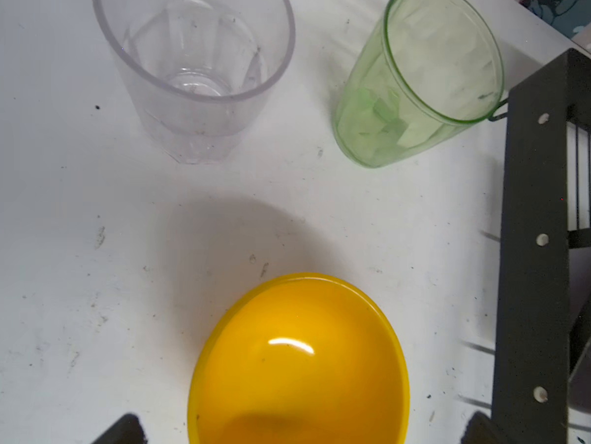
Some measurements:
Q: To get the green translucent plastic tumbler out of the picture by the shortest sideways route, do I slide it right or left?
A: right
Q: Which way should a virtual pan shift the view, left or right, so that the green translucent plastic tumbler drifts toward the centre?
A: right
